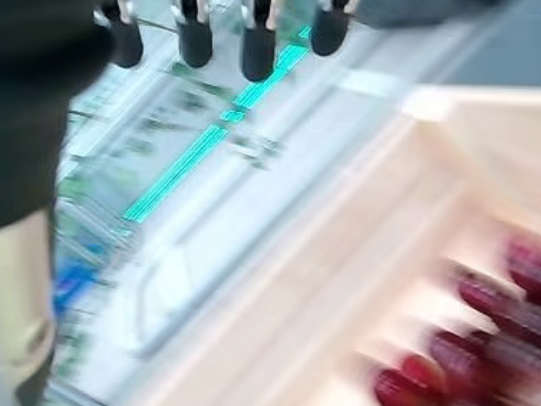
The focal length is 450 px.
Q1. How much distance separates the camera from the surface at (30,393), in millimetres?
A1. 83 mm.

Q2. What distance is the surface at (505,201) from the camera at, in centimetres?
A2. 36.6 cm.

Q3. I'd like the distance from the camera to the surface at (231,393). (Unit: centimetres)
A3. 35.0 cm.

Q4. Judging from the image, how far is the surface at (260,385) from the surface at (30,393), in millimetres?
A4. 295 mm.

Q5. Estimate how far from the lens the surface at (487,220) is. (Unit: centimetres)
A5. 38.9 cm.

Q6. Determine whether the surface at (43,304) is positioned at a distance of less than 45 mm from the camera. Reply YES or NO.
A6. NO.

